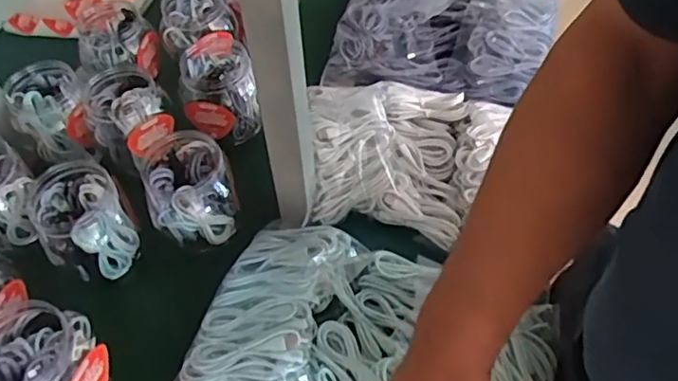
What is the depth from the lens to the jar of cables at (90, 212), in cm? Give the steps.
Edges: (57, 164), (111, 281)
True size across the line of sight ≈ 15.5 cm
Size in pixels = √((111 − 57)² + (281 − 164)²) = 129 px
Focal length ≈ 560 px
Depth = focal length × true size ÷ size in pixels = 560 × 15.5 ÷ 129 = 67.3 cm
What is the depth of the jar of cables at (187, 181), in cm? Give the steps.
Edges: (187, 130), (187, 244)
True size across the line of sight ≈ 14.0 cm
Size in pixels = 244 − 130 = 114 px
Depth = focal length × true size ÷ size in pixels = 560 × 14.0 ÷ 114 = 68.8 cm
